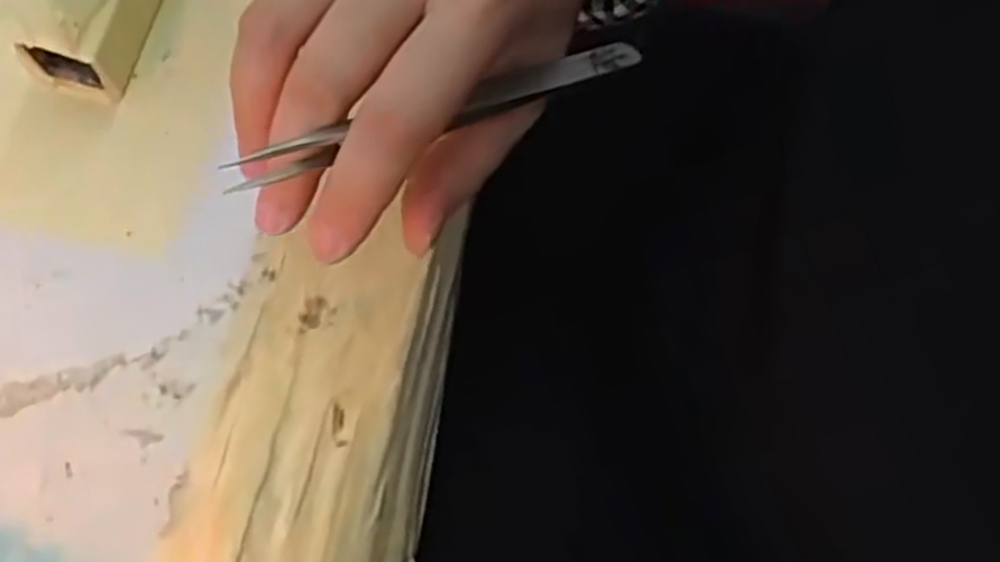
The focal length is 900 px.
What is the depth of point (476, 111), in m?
0.241
